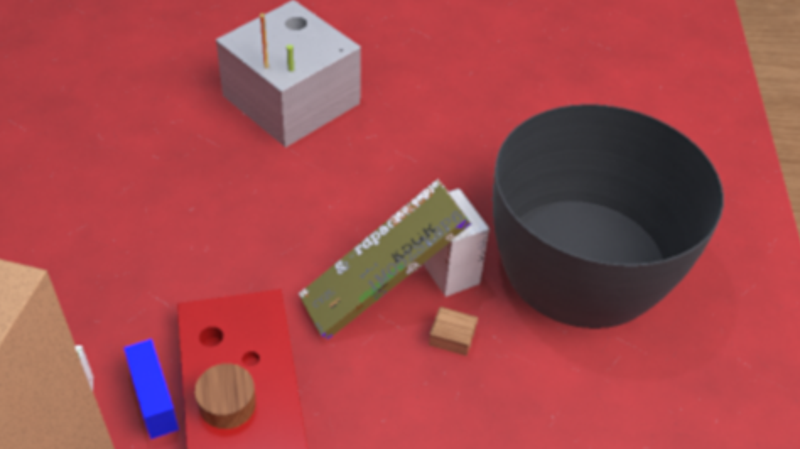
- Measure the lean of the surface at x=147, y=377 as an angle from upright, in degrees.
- approximately 90°
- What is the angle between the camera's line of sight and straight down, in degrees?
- approximately 41°
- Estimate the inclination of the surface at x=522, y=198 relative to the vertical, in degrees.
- approximately 17°
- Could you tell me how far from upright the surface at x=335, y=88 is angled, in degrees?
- approximately 0°
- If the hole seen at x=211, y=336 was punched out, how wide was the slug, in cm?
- approximately 1.9 cm
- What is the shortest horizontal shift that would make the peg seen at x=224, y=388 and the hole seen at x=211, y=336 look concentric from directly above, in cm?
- approximately 6.1 cm
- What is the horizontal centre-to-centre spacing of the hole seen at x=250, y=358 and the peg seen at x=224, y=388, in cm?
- approximately 4.1 cm
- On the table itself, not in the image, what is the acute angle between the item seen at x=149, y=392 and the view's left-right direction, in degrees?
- approximately 66°
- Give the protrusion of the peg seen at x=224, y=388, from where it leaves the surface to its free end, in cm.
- approximately 2.1 cm
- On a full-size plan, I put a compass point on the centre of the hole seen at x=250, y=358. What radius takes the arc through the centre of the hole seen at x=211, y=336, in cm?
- approximately 3.8 cm
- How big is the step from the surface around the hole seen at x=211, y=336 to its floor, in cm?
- approximately 1.6 cm
